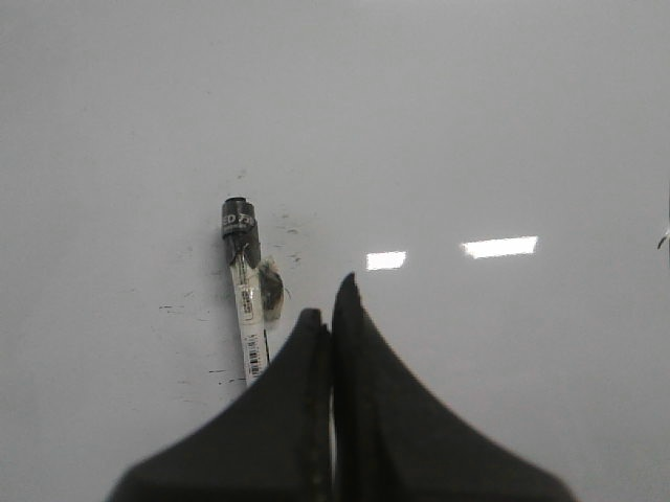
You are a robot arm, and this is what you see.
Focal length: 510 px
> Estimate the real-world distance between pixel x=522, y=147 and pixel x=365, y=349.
0.279 metres
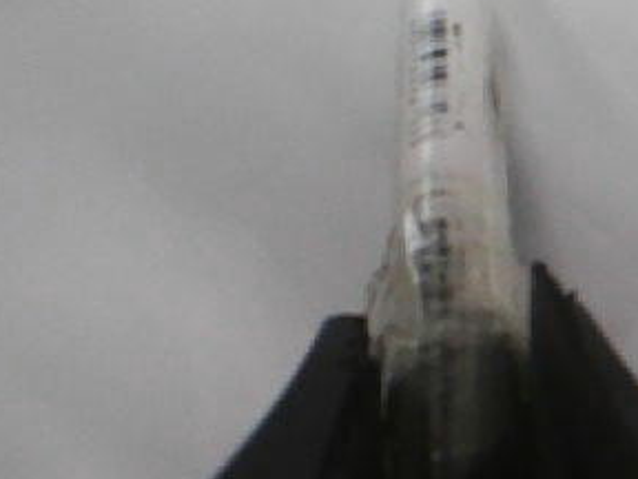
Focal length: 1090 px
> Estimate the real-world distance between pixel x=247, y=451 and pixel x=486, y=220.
0.064 metres
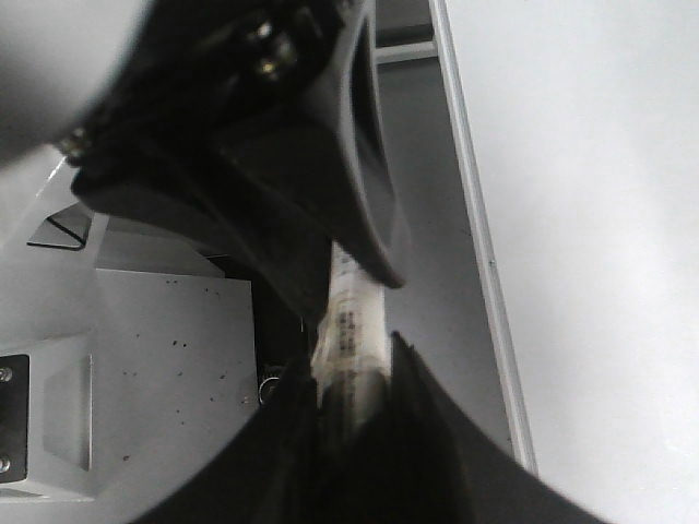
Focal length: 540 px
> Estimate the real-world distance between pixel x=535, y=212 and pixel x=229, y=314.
0.553 metres
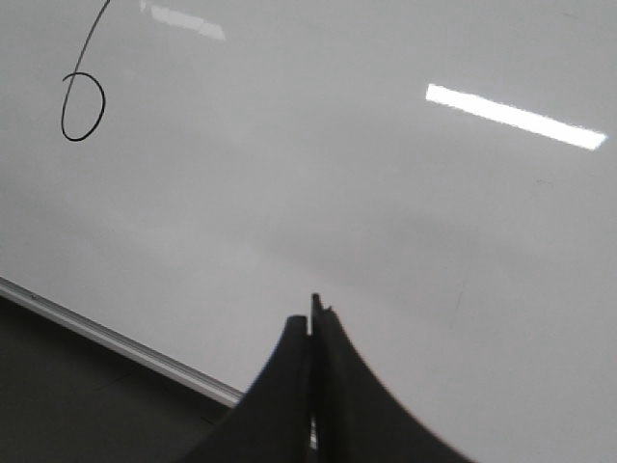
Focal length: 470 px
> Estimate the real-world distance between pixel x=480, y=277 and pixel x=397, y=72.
0.152 metres
